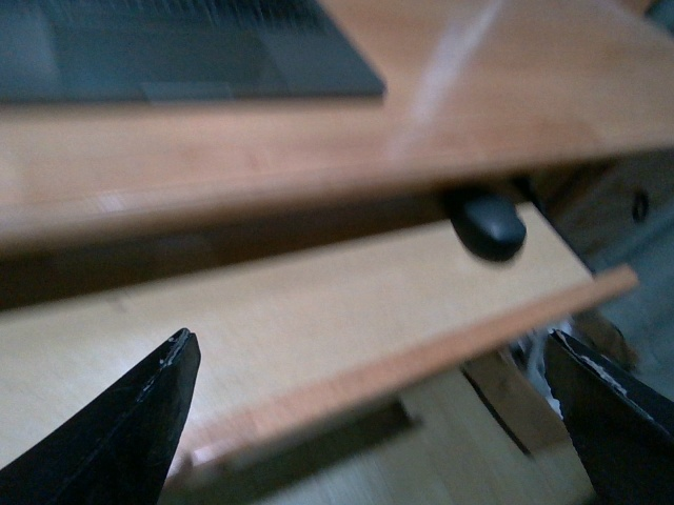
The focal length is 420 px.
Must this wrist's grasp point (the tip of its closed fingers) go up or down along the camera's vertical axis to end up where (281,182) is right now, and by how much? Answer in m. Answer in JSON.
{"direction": "up", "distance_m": 0.069}

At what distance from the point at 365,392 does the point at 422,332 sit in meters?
0.080

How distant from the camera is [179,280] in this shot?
0.290 metres

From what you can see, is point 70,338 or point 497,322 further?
point 497,322

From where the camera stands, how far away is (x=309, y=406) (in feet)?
0.806

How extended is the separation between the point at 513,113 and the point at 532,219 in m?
0.110

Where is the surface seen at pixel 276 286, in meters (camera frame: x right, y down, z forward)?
(-0.044, 0.021, 0.309)

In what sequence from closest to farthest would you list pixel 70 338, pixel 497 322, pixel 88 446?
pixel 88 446, pixel 70 338, pixel 497 322

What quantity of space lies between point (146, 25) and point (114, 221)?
0.646ft

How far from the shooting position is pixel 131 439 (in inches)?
2.87

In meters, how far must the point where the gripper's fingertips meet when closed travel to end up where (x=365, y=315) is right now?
0.214

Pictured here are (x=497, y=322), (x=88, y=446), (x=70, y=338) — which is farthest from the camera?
(x=497, y=322)

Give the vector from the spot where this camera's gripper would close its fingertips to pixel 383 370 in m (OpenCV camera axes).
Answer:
(0.021, 0.051, 0.168)

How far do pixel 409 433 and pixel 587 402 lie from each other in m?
0.935

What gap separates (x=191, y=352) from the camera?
0.096 metres

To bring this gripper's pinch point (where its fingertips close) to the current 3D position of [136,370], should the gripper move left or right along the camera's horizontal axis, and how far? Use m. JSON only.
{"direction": "left", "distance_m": 0.049}

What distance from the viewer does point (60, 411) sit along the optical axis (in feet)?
0.733

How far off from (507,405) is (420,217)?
0.764 m

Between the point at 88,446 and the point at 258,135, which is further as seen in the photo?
the point at 258,135

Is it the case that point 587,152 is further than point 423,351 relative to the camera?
Yes

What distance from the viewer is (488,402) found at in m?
1.022

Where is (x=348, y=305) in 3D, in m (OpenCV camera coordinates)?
(0.009, 0.035, 0.316)

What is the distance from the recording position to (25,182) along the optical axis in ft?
0.702

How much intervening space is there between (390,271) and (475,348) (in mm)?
92

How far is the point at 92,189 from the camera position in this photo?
222 millimetres

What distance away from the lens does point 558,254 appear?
16.33 inches

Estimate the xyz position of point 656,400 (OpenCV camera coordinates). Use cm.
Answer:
(5.8, 2.6, 7.6)
